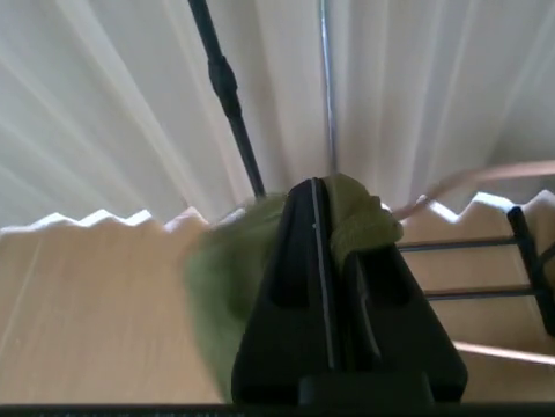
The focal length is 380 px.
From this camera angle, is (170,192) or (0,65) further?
(170,192)

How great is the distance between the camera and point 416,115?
87.7 cm

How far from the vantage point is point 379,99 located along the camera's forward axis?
88.4cm

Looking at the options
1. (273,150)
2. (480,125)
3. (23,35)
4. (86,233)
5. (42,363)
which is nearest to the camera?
(23,35)

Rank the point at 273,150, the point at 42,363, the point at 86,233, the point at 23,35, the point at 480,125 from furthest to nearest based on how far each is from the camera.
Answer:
1. the point at 86,233
2. the point at 42,363
3. the point at 273,150
4. the point at 480,125
5. the point at 23,35

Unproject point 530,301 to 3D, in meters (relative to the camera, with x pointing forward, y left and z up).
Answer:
(1.067, -0.743, -0.273)

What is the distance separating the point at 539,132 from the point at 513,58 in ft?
1.02

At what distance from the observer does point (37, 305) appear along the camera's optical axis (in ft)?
4.45

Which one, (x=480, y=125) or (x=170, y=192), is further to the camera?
(x=170, y=192)

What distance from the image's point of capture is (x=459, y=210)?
1.23 meters

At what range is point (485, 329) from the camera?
1053 mm

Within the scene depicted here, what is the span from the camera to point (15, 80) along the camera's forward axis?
2.804 feet

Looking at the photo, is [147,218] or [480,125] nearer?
[480,125]

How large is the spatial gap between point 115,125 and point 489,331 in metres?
1.17

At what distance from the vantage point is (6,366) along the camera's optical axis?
1265 mm

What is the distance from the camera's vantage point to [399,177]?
3.652ft

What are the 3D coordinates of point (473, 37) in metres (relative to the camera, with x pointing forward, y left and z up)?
(0.733, -0.392, 0.341)

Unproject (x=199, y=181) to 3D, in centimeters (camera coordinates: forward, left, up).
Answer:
(115.7, 23.0, 8.3)

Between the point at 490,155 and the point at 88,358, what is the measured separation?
4.458ft

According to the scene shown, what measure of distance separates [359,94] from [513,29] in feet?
1.04

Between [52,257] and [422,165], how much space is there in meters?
1.33

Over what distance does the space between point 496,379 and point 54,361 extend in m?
1.32

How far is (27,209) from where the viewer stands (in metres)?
1.39
